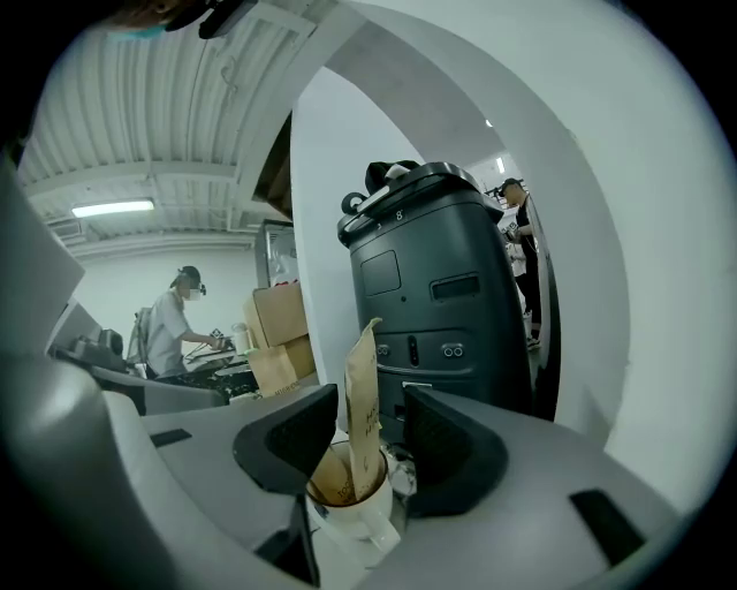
### Please tell me whether the spot at pixel 434,198 or the spot at pixel 469,168 is farther from the camera.
A) the spot at pixel 434,198
B) the spot at pixel 469,168
B) the spot at pixel 469,168

### Guess how far the spot at pixel 416,274 is from the lens.
A) 11 centimeters
B) 46 centimeters
C) 23 centimeters
B) 46 centimeters

### How far from the camera would you say the spot at pixel 346,341 is?
A) 81 centimeters
B) 124 centimeters
C) 192 centimeters
A) 81 centimeters

### What's the z-distance of the spot at pixel 377,273 from the camera?
A) 230 centimeters
B) 113 centimeters
C) 56 centimeters
C) 56 centimeters

### From the camera, how far is the spot at pixel 443,358?
A) 26 centimeters
B) 43 centimeters
C) 16 centimeters
B) 43 centimeters

### Tell me how far into the scene the spot at pixel 252,226 sits, measured from the camera.
A) 143 centimeters
B) 386 centimeters
C) 235 centimeters
C) 235 centimeters

### Could you work out the distance between the spot at pixel 346,341 and the spot at pixel 377,273?
A) 40 centimeters
B) 178 centimeters
C) 374 centimeters
D) 84 centimeters
A) 40 centimeters

